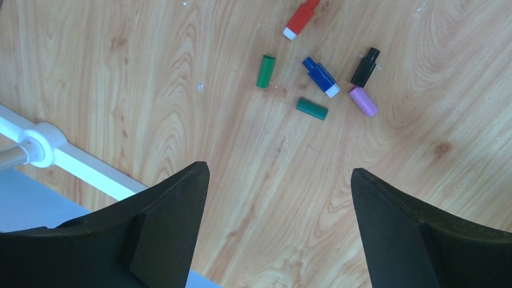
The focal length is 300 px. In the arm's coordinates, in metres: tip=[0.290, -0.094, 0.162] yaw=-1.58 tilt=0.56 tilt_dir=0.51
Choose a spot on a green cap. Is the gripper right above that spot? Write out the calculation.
Green cap: at (268, 61)
Going straight down, the gripper lands at: (327, 96)
Gap right in the picture ≈ -0.055 m
Gap up in the picture ≈ 0.031 m
Picture right, in the arm's axes = (cos(yaw), sin(yaw)) = (cos(-1.58), sin(-1.58)) = (-0.009, -1.000)
Picture up, in the arm's axes = (-sin(yaw), cos(yaw)) = (1.000, -0.009)
Move = gap right * picture right + gap up * picture up = -0.055 * (-0.009, -1.000) + 0.031 * (1.000, -0.009) = (0.031, 0.055) m
New position = tip + move = (0.290, -0.094) + (0.031, 0.055) = (0.321, -0.039) m
Distance to move = sqrt(0.031^2 + 0.055^2) = 0.063 m
Lined up (within 0.02 m)? 0.063 >= 0.02, so no
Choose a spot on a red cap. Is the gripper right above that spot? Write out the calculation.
Red cap: at (305, 11)
Going straight down, the gripper lands at: (327, 96)
Gap right in the picture ≈ -0.022 m
Gap up in the picture ≈ 0.074 m
Picture right, in the arm's axes = (cos(yaw), sin(yaw)) = (cos(-1.58), sin(-1.58)) = (-0.009, -1.000)
Picture up, in the arm's axes = (-sin(yaw), cos(yaw)) = (1.000, -0.009)
Move = gap right * picture right + gap up * picture up = -0.022 * (-0.009, -1.000) + 0.074 * (1.000, -0.009) = (0.074, 0.021) m
New position = tip + move = (0.290, -0.094) + (0.074, 0.021) = (0.364, -0.073) m
Distance to move = sqrt(0.074^2 + 0.021^2) = 0.077 m
Lined up (within 0.02 m)? 0.077 >= 0.02, so no
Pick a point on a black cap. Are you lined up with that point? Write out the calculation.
Black cap: at (367, 64)
Going straight down, the gripper lands at: (327, 96)
Gap right in the picture ≈ 0.033 m
Gap up in the picture ≈ 0.033 m
Picture right, in the arm's axes = (cos(yaw), sin(yaw)) = (cos(-1.58), sin(-1.58)) = (-0.009, -1.000)
Picture up, in the arm's axes = (-sin(yaw), cos(yaw)) = (1.000, -0.009)
Move = gap right * picture right + gap up * picture up = 0.033 * (-0.009, -1.000) + 0.033 * (1.000, -0.009) = (0.033, -0.033) m
New position = tip + move = (0.290, -0.094) + (0.033, -0.033) = (0.323, -0.127) m
Distance to move = sqrt(0.033^2 + (-0.033)^2) = 0.047 m
Lined up (within 0.02 m)? 0.047 >= 0.02, so no
